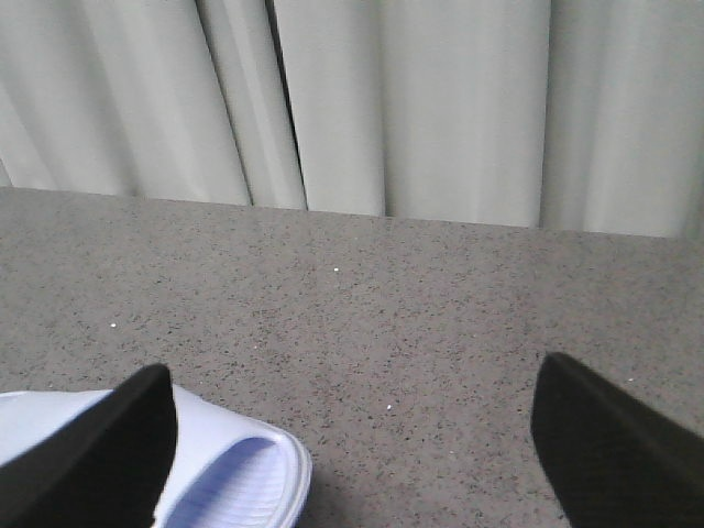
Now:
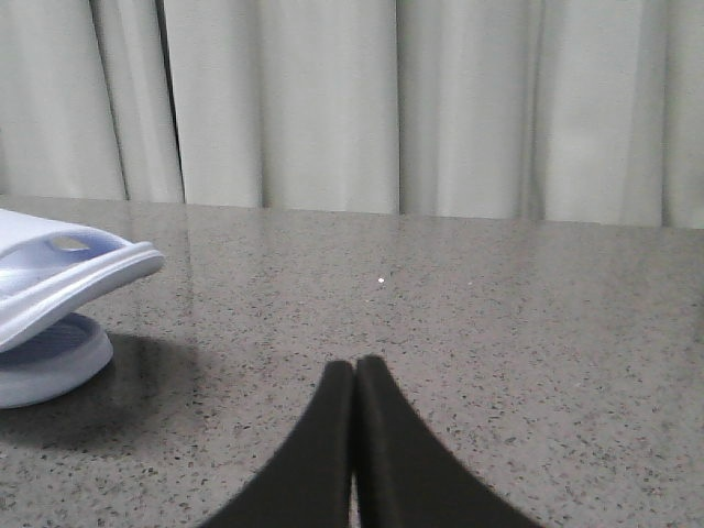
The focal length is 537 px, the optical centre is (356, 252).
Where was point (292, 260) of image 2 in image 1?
[426, 320]
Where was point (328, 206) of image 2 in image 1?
[457, 212]
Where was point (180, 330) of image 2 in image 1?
[327, 451]
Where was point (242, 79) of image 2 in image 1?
[363, 84]
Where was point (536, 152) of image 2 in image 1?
out of view
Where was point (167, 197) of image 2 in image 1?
[290, 201]
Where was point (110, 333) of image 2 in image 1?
hidden
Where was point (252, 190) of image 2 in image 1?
[375, 197]
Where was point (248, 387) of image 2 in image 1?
out of view
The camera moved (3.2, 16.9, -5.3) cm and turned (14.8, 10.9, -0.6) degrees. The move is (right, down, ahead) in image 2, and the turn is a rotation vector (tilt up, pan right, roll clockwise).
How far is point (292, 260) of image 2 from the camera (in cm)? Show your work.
In image 1: (426, 320)
Lens distortion: small
Corrected for the turn = (426, 320) rotated by (-14.8, -10.9, 0.6) degrees = (323, 469)
Disparity in y = 469 - 260 = 209 px
Pixels from centre = 469 - 252 = 217 px
Depth = (focal length * move down - pixels from centre * move ahead) / disparity = (537 * 16.9 - 217 * (-5.3)) / 209 = (9075.3 - (-1150.1)) / 209 = 10225.4 / 209 = 48.9 cm
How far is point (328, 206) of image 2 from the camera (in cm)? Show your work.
In image 1: (457, 212)
Lens distortion: small
Corrected for the turn = (457, 212) rotated by (-14.8, -10.9, 0.6) degrees = (353, 352)
Disparity in y = 352 - 206 = 146 px
Pixels from centre = 352 - 252 = 100 px
Depth = (focal length * move down - pixels from centre * move ahead) / disparity = (537 * 16.9 - 100 * (-5.3)) / 146 = (9075.3 - (-530)) / 146 = 9605.3 / 146 = 65.8 cm
